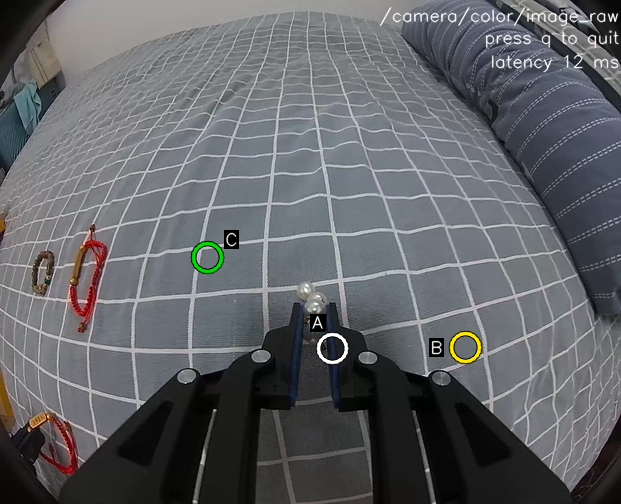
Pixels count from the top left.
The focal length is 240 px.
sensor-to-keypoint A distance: 8 cm
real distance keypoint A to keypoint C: 12 cm
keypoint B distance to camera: 13 cm
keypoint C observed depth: 16 cm
